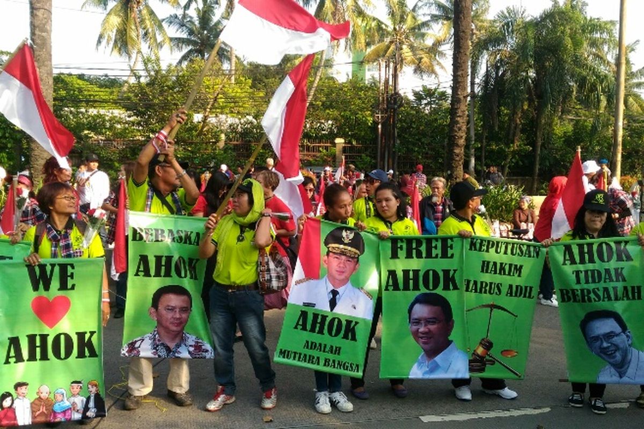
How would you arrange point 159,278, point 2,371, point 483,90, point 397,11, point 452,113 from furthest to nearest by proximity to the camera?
point 397,11 → point 483,90 → point 452,113 → point 159,278 → point 2,371

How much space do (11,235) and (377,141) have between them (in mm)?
24737

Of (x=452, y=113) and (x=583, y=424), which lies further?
(x=452, y=113)

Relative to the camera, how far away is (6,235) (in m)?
5.06

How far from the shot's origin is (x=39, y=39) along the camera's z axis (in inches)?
416

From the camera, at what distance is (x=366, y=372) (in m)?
6.02

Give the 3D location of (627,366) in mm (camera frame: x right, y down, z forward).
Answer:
(2338, 1164, 5039)

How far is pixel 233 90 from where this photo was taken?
103 ft

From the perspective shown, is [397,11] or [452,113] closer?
[452,113]

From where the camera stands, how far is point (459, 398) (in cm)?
530

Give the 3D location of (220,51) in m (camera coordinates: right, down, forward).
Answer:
(-6.69, -10.71, 43.31)

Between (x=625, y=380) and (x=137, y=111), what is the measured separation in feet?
85.7

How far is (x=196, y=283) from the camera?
5.16 meters

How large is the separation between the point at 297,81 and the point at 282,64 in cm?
4106

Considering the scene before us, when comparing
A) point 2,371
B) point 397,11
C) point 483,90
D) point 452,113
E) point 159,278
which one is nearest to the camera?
point 2,371

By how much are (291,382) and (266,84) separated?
119 feet

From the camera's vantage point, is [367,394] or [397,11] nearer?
[367,394]

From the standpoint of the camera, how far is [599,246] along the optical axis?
512 centimetres

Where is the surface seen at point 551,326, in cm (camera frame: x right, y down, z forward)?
(272, 133, 780)

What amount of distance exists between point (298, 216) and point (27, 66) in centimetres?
252

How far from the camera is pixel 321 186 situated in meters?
14.0

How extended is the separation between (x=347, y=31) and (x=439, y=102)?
25021 mm

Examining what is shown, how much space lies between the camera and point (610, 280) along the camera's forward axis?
511cm
